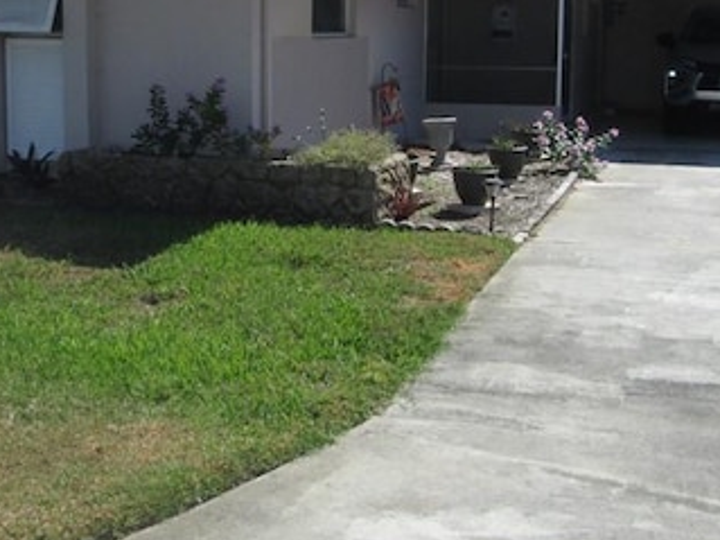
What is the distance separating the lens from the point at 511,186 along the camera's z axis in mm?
11939

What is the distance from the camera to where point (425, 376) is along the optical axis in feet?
20.0

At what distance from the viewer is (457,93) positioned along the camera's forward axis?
57.5 feet

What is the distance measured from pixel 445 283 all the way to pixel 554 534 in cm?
356

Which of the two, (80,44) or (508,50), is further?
(508,50)

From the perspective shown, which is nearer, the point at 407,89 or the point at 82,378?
the point at 82,378

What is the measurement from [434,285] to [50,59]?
17.5 feet

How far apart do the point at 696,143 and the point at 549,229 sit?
7.43 m

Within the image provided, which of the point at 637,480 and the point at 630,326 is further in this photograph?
the point at 630,326

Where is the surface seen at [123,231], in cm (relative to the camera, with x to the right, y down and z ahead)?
(-190, -31, 923)

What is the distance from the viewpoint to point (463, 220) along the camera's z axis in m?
10.0

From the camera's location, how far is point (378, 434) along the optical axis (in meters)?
5.30

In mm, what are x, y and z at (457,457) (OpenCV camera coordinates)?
(416, 801, 5089)

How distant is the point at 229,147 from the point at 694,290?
14.2 feet

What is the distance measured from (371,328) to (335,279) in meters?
1.20

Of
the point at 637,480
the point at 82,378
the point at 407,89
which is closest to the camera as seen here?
the point at 637,480

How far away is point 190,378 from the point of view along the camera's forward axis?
5820 millimetres

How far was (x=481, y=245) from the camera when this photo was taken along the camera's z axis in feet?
29.5

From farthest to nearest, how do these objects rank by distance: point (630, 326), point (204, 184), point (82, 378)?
1. point (204, 184)
2. point (630, 326)
3. point (82, 378)

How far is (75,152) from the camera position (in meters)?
10.5

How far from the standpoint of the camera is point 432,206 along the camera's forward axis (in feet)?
35.0

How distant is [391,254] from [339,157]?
4.96 ft

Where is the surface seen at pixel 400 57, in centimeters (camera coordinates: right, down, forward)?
(55, -289, 1558)
